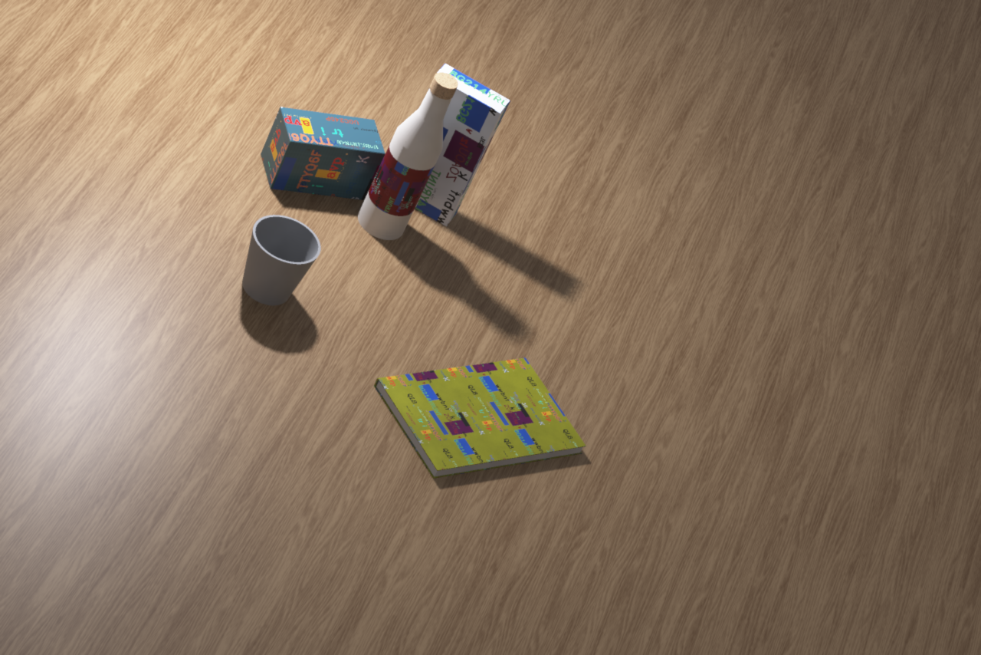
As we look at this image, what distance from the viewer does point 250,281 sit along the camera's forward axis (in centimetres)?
321.1

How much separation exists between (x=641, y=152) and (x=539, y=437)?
657 mm

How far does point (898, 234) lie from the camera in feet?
12.557

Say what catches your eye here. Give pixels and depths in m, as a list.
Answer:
- box (322, 153): 3.365 m
- book (479, 416): 3.199 m

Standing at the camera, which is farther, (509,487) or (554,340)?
(554,340)

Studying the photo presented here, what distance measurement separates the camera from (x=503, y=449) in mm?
3173

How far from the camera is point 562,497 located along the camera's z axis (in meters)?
3.172

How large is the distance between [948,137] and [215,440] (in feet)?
4.831

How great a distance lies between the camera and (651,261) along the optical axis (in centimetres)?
356.8

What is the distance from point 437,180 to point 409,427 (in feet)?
1.352

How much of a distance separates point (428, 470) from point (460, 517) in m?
0.071

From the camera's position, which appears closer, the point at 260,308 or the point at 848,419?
the point at 260,308

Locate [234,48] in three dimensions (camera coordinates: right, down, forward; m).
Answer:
(-0.329, -0.358, 3.568)

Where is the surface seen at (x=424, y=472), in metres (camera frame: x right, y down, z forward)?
(-0.074, 0.163, 3.116)

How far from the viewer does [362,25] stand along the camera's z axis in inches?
146.20

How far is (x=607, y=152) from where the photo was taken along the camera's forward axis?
371.1cm

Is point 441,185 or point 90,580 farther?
point 441,185

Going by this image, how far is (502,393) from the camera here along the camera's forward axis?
3244mm
